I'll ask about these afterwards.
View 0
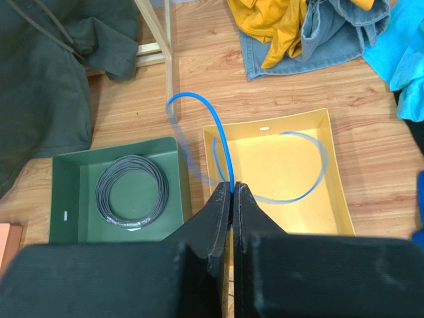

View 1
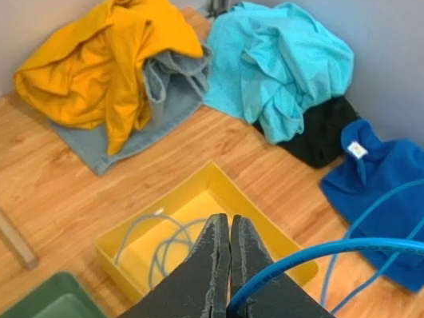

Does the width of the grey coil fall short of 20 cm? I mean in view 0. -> yes
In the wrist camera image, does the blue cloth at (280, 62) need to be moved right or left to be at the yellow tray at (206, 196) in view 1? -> left
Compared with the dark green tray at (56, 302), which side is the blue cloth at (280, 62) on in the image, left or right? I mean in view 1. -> right
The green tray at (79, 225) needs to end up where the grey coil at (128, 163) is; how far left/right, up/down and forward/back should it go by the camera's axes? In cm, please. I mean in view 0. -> right: 7.3 cm, up: 10.0 cm, forward: 1.9 cm
